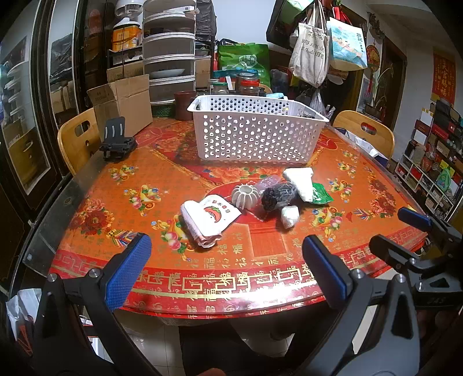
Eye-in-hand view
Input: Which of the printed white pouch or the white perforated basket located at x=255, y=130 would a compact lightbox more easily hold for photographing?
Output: the printed white pouch
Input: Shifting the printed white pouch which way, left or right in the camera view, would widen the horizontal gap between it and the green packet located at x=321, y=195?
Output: left
